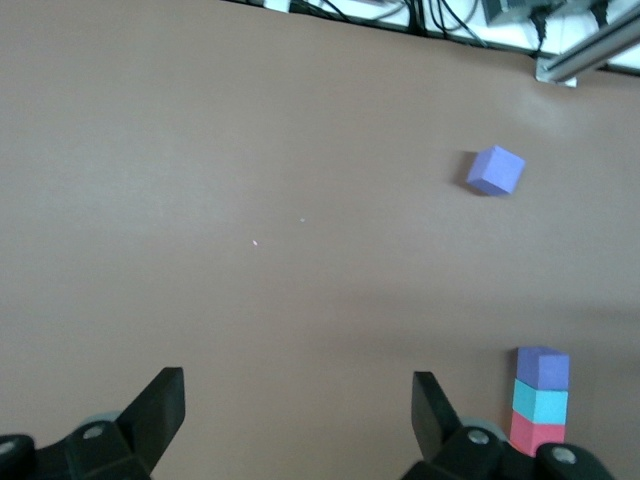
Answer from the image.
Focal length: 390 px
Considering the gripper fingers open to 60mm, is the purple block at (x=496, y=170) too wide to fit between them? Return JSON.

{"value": true}

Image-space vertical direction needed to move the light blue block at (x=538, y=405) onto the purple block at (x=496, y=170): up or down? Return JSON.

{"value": "up"}

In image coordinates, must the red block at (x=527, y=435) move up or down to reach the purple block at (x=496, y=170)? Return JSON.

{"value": "up"}

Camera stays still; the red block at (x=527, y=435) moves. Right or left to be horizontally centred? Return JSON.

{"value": "left"}

